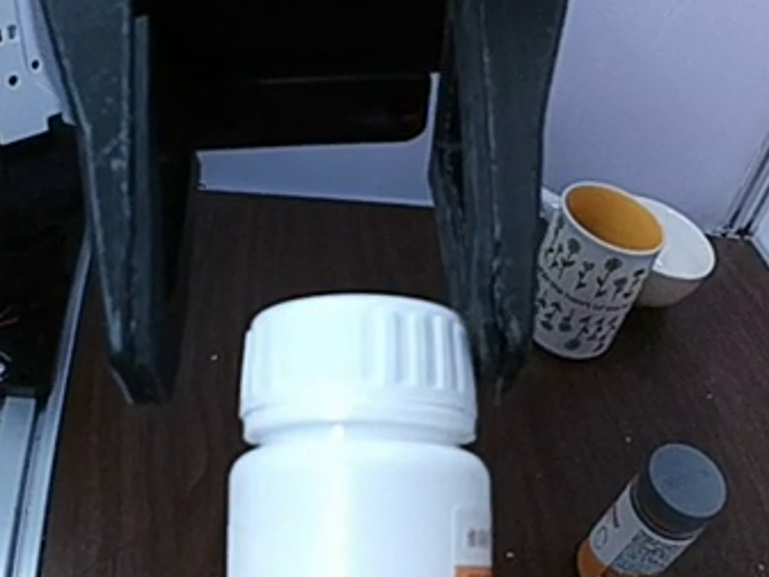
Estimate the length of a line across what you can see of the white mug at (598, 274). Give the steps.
Real size ~ 13.6 cm
Edges: (593, 355), (605, 186)
Size in the image = sqrt((605 - 593)**2 + (355 - 186)**2) = 169 px
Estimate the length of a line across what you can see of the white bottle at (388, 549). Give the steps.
Real size ~ 3.0 cm
Edges: (230, 549), (490, 549)
Size in the image = 490 - 230 = 260 px
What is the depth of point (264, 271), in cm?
63.2
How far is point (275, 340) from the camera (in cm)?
9.1
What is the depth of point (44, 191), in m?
0.470
